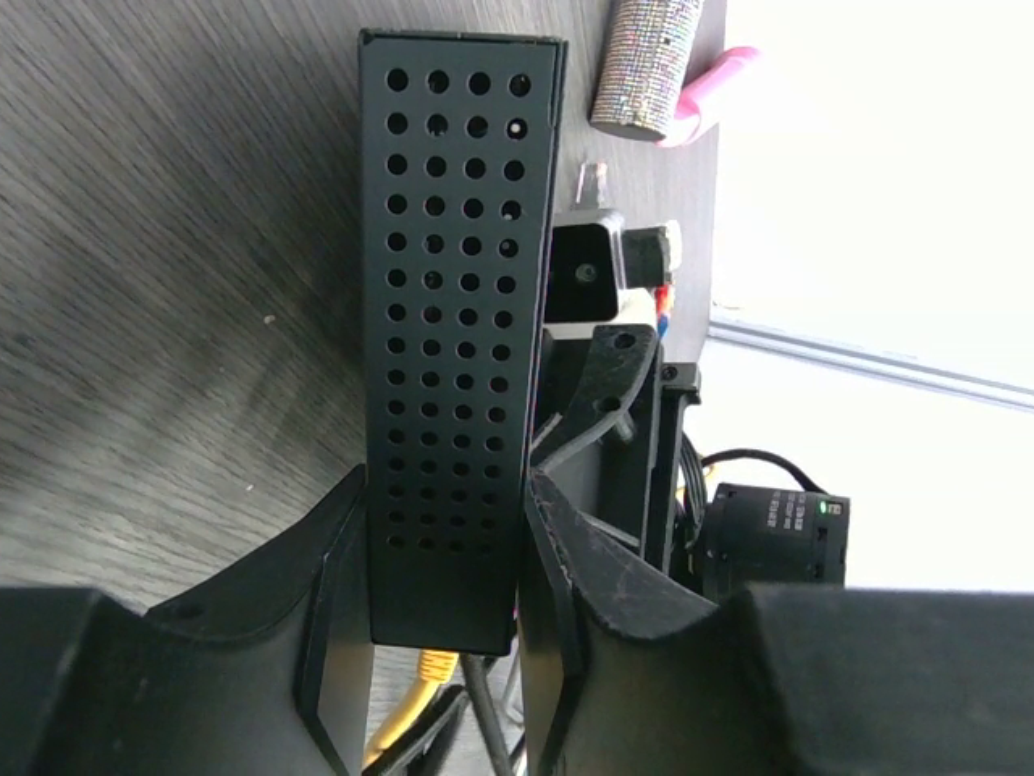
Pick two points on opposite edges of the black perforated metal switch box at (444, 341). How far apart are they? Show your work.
Physical size: about 2.7 cm
Edges: (365, 339), (536, 345)
Size in pixels = sqrt((536 - 365)^2 + (345 - 339)^2) = 171 px
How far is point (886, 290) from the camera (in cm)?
80.7
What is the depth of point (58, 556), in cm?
13.9
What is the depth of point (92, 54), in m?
0.120
